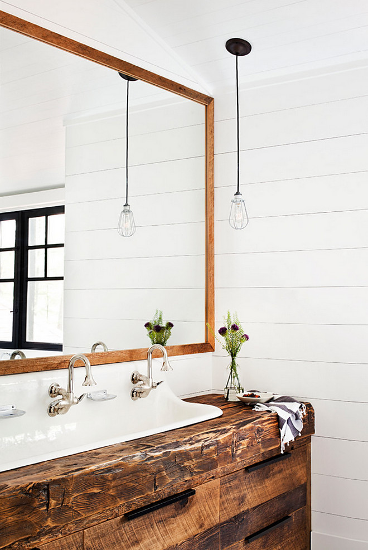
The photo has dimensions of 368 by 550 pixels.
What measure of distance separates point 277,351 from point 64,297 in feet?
3.71

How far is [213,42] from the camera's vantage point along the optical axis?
263 cm

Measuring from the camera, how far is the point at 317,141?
2.64m

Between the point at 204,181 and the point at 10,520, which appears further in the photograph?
the point at 204,181

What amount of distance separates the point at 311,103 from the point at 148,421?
1.71 meters

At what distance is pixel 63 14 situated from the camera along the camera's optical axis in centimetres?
222

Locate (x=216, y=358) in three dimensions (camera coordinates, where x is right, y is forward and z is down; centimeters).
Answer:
(17, 288, 45)

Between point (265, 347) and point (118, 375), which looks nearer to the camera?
point (118, 375)

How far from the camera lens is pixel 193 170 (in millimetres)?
2820

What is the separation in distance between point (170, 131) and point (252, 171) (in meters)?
0.47

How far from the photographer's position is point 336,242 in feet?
8.41

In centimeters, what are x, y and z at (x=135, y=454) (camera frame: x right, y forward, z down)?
(-15, 163, 54)

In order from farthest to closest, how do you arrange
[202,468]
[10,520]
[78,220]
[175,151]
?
1. [175,151]
2. [78,220]
3. [202,468]
4. [10,520]

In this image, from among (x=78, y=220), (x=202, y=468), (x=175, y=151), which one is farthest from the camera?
(x=175, y=151)

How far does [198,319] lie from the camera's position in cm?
281

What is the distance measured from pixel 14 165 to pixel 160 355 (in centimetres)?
108

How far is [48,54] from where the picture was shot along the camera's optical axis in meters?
2.15

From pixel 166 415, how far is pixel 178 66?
5.71ft

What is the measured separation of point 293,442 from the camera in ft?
7.80

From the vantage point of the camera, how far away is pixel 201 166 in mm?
2865

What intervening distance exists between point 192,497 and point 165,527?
15 cm

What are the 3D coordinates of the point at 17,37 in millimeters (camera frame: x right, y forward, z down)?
(-628, 2031, -898)

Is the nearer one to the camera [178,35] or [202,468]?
[202,468]
